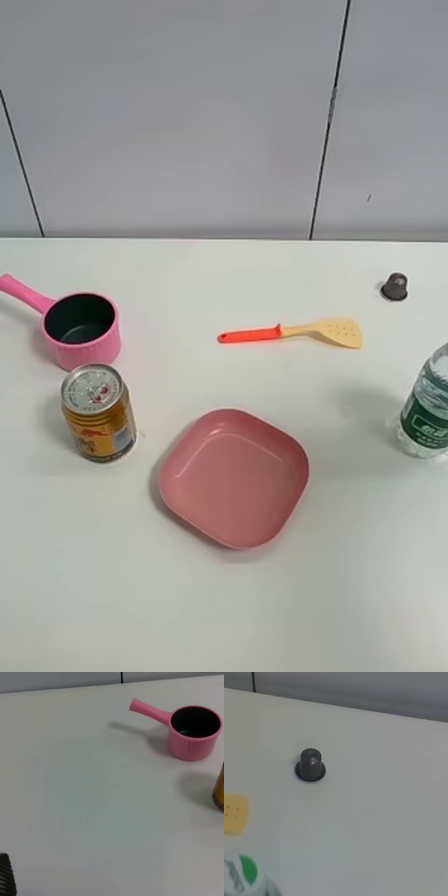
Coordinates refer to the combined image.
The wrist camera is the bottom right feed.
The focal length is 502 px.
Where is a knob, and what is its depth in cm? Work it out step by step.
Position in the image: (311, 765)
Edges: (309, 748), (309, 782)
Apparent size = 782 - 748 = 34 px
Real size ~ 3.8 cm
Distance = focal length * real size / apparent size = 502 * 3.8 / 34 = 56.1 cm
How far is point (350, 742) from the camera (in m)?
0.60
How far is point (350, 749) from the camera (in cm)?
59.8
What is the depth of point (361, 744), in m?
0.60
